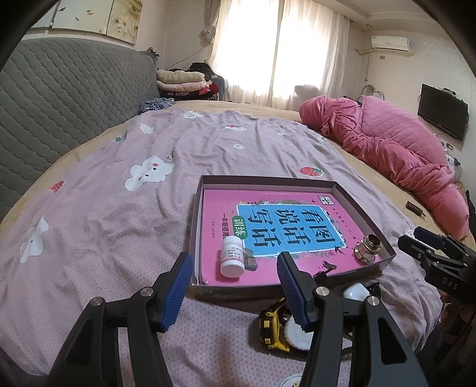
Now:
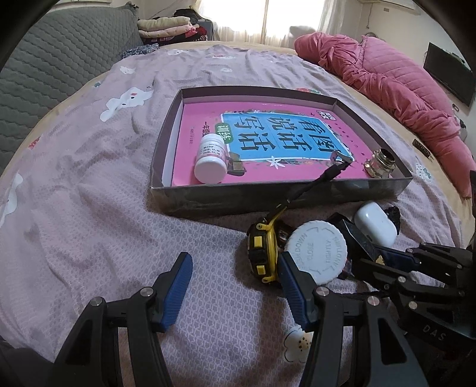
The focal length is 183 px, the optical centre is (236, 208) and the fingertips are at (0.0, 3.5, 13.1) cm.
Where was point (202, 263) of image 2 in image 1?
[226, 335]
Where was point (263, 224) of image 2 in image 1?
[270, 312]
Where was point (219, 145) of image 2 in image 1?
[239, 248]
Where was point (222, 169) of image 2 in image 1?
[241, 269]
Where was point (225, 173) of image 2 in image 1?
[243, 271]
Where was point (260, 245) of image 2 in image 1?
[268, 326]
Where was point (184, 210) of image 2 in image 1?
[213, 298]
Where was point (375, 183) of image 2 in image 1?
[361, 269]
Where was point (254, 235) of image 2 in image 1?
[264, 319]
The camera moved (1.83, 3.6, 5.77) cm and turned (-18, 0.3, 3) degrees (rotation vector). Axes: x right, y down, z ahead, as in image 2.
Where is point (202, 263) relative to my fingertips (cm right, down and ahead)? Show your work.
In image 1: (226, 335)
Lens distortion: significant, but it mostly cancels in the depth
Corrected for the turn = (226, 335) rotated by (18, -0.3, -3) degrees = (231, 263)
Shift in x = 231 − 202 = 29 px
Pixels from centre = 231 − 236 = -5 px
Depth = (focal length × move right − pixels from centre × move ahead) / shift = (183 × 1.83 − (-5) × 5.77) / 29 = (334.89 − (-28.85)) / 29 = 363.74 / 29 = 12.5 cm
Right of the camera = (x − centre x) × depth / focal length = (202 − 236) × 12.5 / 183 = -2.3 cm
Down from the camera = (y − centre y) × depth / focal length = (263 − 208) × 12.5 / 183 = 3.8 cm
From the fingertips = (right, down, depth) − fingertips = (-2.3, 3.8, 12.5) − (0.0, 3.5, 13.1) = (-2.3, 0.3, -0.6) cm
Would closing now pinch that exact spot? maybe
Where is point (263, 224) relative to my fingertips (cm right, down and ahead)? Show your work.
In image 1: (270, 312)
Lens distortion: too large to triangulate
Depth by eye ≈ 11.8 cm
Right of the camera = (x − centre x) × depth / focal length = (263 − 236) × 11.8 / 183 = 1.7 cm
Down from the camera = (y − centre y) × depth / focal length = (224 − 208) × 11.8 / 183 = 1.0 cm
From the fingertips = (right, down, depth) − fingertips = (1.7, 1.0, 11.8) − (0.0, 3.5, 13.1) = (1.7, -2.5, -1.3) cm
Would closing now pinch that exact spot? no
